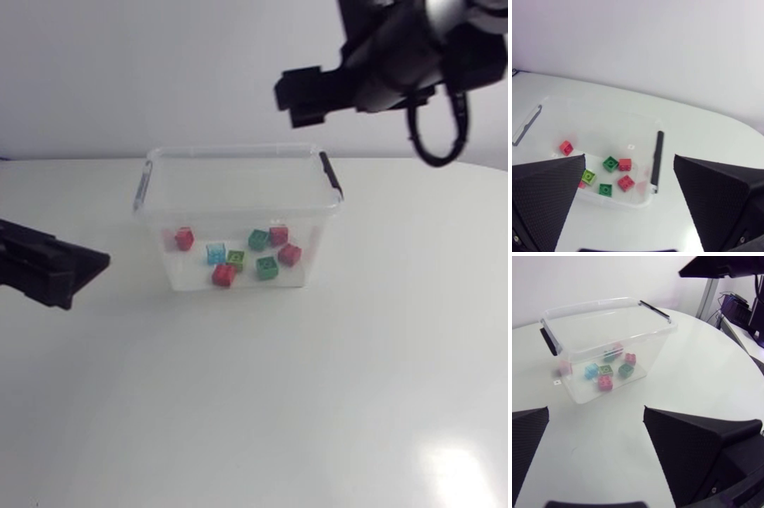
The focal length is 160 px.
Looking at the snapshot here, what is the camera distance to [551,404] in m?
0.330

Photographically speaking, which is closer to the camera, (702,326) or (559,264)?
(559,264)

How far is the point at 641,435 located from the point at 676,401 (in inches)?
5.76

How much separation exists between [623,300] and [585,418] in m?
0.320

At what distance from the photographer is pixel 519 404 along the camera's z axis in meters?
0.300

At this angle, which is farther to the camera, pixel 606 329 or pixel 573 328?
pixel 606 329

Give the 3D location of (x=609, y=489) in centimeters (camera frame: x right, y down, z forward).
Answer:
(-4.0, 20.5, 24.9)

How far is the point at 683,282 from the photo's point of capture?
975mm

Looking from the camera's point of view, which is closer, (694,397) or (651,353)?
(651,353)

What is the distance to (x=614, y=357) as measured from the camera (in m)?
0.301

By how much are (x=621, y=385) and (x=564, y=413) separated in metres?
0.163

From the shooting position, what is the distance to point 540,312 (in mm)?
531

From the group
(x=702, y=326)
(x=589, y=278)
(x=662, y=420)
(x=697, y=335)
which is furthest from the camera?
(x=702, y=326)

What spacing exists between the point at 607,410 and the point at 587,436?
0.078 metres

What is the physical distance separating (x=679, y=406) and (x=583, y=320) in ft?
1.105

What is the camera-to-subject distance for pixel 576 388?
295mm

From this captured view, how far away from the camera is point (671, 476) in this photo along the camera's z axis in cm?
7.5

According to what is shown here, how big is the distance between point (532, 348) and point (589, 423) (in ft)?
1.085

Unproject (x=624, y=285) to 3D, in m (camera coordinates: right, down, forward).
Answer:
(-0.045, -0.494, 0.713)

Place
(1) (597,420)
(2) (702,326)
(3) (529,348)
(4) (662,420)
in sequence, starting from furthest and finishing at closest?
(2) (702,326) > (3) (529,348) > (1) (597,420) > (4) (662,420)

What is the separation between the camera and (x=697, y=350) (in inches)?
25.90

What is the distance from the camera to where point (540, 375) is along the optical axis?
1.231 feet

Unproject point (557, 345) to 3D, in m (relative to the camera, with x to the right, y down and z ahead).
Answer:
(-0.123, -0.057, 0.218)
